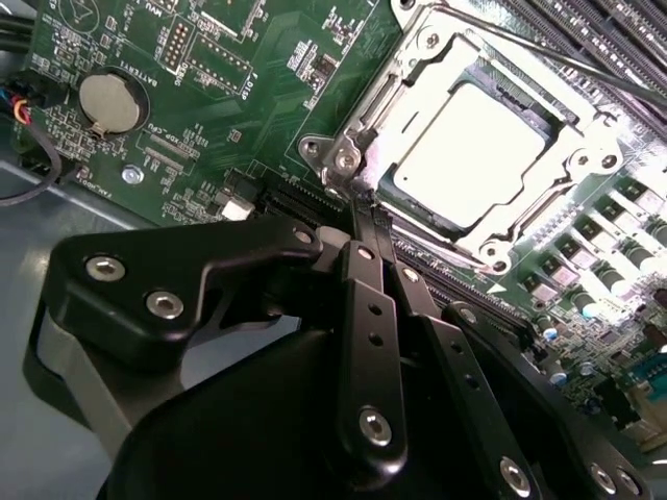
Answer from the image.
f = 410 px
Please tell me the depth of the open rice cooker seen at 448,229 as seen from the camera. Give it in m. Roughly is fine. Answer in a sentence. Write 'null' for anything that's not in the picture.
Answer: null
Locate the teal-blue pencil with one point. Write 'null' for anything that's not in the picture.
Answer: null
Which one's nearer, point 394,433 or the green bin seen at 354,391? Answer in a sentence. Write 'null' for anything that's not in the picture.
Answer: null
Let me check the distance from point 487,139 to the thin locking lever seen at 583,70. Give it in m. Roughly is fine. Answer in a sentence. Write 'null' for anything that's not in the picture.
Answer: I get 0.04 meters.
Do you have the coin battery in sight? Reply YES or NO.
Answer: YES
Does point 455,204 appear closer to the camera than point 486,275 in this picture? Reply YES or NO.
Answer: YES
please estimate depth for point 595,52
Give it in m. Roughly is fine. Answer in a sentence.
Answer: I'd estimate 0.13 meters.
